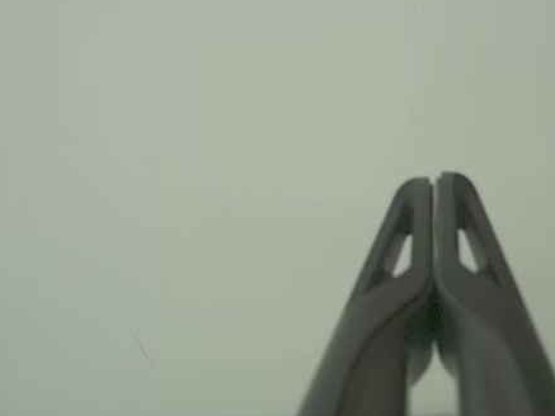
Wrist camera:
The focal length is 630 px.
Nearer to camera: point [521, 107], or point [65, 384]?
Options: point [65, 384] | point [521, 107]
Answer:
point [521, 107]
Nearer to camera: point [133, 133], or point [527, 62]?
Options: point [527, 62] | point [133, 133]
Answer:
point [527, 62]
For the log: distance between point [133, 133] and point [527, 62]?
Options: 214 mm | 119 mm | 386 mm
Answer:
386 mm
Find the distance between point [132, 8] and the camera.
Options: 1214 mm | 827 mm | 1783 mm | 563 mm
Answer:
563 mm
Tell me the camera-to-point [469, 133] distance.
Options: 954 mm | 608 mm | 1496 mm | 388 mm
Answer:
608 mm
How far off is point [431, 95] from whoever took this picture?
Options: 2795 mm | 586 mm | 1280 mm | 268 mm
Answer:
586 mm
